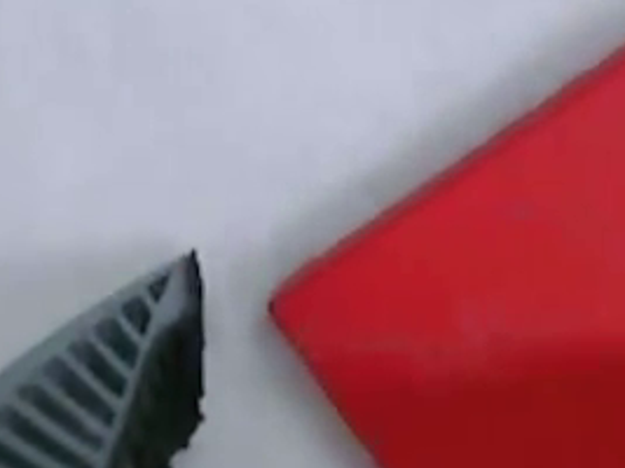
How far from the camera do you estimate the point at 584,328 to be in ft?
0.36

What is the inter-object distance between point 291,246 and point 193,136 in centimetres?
1.6

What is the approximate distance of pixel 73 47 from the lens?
0.380 ft

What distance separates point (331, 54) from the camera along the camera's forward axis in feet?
0.37

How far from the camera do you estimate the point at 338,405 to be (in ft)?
0.38

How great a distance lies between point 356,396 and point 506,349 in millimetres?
16

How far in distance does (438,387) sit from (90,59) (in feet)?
0.17

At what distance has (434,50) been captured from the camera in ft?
0.37

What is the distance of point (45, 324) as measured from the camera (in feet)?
0.40

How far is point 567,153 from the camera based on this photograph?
0.11 meters

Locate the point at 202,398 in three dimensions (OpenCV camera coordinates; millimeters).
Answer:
(-12, 18, 122)

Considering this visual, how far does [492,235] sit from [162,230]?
0.04 m

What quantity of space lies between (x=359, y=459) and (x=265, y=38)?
1.89 inches

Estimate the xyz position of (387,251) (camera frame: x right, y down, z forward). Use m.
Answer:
(0.008, 0.002, 0.114)

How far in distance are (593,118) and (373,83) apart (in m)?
0.02

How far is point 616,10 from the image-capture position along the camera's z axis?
0.357ft

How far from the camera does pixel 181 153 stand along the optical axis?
0.384 feet

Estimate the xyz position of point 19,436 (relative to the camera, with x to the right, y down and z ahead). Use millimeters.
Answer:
(-26, 18, 96)
